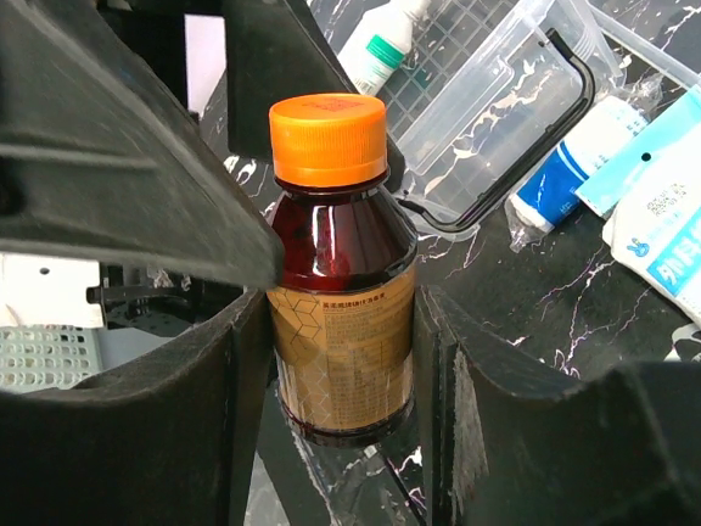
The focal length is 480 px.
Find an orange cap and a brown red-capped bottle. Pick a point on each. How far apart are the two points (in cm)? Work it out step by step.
Orange cap: at (327, 136), depth ≈ 10.4 cm
Brown red-capped bottle: at (341, 307), depth ≈ 11.8 cm
Difference in the image plane ≈ 3.9 cm
Depth difference = 11.8 − 10.4 = 1.4 cm
Total distance = √(difference in the image plane² + depth difference²) = √(3.9² + 1.4²) = 4.1 cm
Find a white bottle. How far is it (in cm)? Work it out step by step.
Position in the image: (379, 44)
Edges: (360, 20), (407, 52)
Apparent size = √((407 − 360)² + (52 − 20)²) = 57 px
Physical size ≈ 4.6 cm
Distance from the camera = focal length × physical size / apparent size = 480 × 4.6 / 57 = 38.7 cm
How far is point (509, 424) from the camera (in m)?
0.06
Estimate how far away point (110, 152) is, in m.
0.10
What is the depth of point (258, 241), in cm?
10.0
